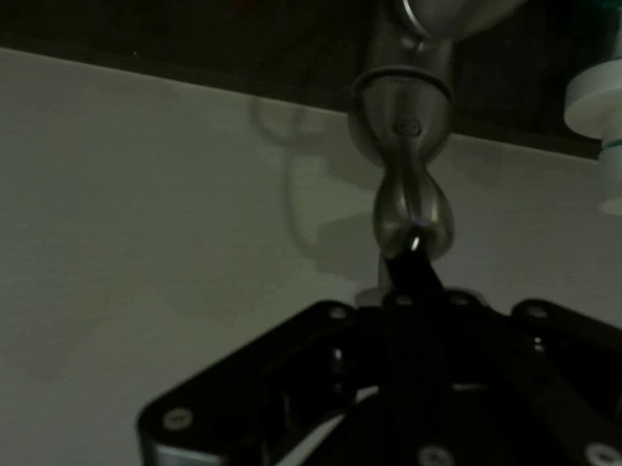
**Question:** From this vantage point, how far off is the point at (496, 286)? A rough figure will do.
**Answer:** Approx. 34 centimeters

**Question:** Straight-line distance, the point at (75, 417) to the point at (267, 314)? A rough figure will do.
**Answer:** Approx. 15 centimeters

**Question:** At what distance from the camera does the point at (75, 417) appear? A rough figure will do.
**Answer:** Approx. 32 centimeters

